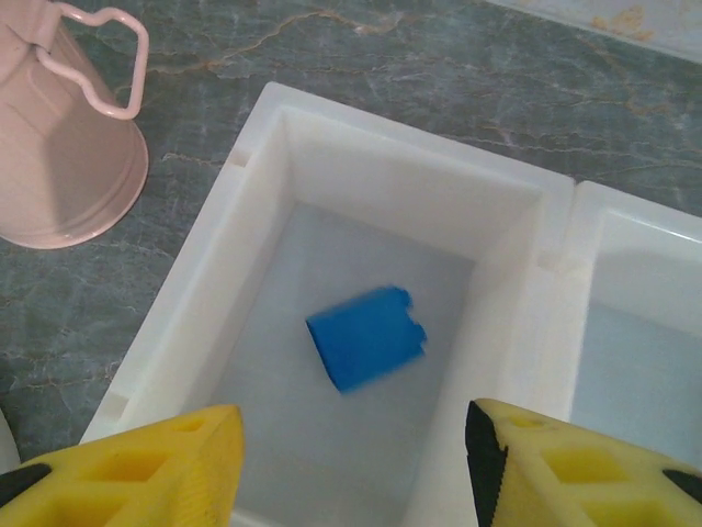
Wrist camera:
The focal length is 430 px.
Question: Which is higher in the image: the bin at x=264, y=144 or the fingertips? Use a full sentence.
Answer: In the image, the bin at x=264, y=144 appears higher than the fingertips.

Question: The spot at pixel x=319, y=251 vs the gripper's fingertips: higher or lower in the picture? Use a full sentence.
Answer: In the picture, the spot at pixel x=319, y=251 appears higher than the gripper's fingertips.

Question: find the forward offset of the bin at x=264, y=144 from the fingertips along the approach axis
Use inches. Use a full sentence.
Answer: The axial distance from the jaws to the bin at x=264, y=144 is 3.5 inches.

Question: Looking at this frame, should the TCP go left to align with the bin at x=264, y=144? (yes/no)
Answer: yes

